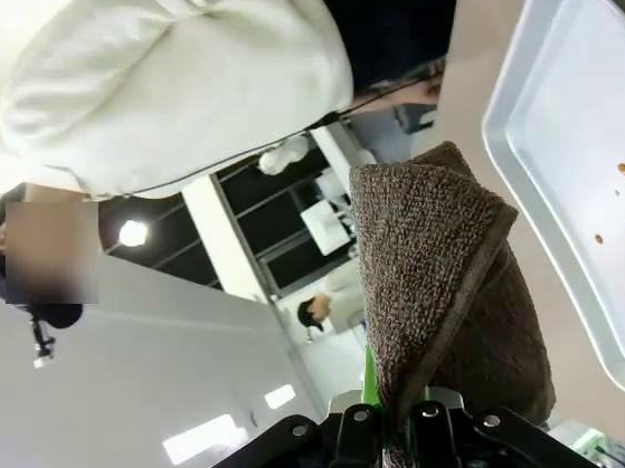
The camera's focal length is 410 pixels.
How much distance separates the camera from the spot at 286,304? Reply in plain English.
Maybe 19.3 ft.
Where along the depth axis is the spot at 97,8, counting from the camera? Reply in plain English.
The spot at 97,8 sits about 1.2 ft away.
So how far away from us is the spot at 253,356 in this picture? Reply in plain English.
It's about 14.7 ft away.
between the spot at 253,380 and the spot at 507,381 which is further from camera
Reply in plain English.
the spot at 253,380
